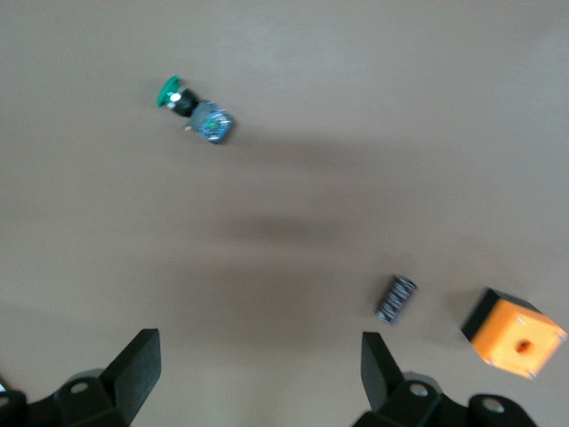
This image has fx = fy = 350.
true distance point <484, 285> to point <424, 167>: 19 centimetres
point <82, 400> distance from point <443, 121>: 41 centimetres
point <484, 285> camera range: 47 centimetres
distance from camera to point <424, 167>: 41 centimetres
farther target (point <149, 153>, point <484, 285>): Point <484, 285>
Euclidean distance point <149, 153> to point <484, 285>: 47 centimetres
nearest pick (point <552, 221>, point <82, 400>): Point <82, 400>
